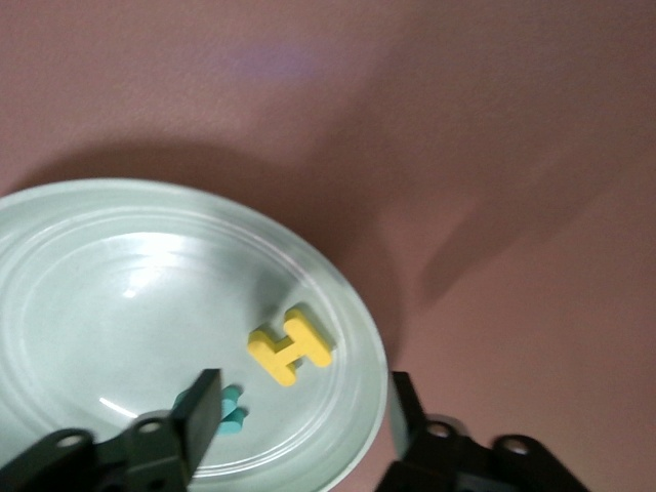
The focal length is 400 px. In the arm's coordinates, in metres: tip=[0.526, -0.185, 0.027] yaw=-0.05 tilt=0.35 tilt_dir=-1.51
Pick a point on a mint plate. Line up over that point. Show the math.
Mint plate: pixel (92, 246)
Where the gripper would land: (306, 363)
Error right in the picture ≈ -0.085 m
Error up in the picture ≈ 0.060 m
Picture right, in the arm's axes = (cos(yaw), sin(yaw)) = (cos(-0.05), sin(-0.05)) = (0.999, -0.050)
Picture up, in the arm's axes = (-sin(yaw), cos(yaw)) = (0.050, 0.999)
Move = error right * picture right + error up * picture up = -0.085 * (0.999, -0.050) + 0.060 * (0.050, 0.999) = (-0.082, 0.064) m
Target = tip + move = (0.526, -0.185) + (-0.082, 0.064) = (0.444, -0.121) m
Distance to move = sqrt((-0.082)^2 + 0.064^2) = 0.104 m
Lined up already (within 0.02 m)? 0.104 >= 0.02, so no
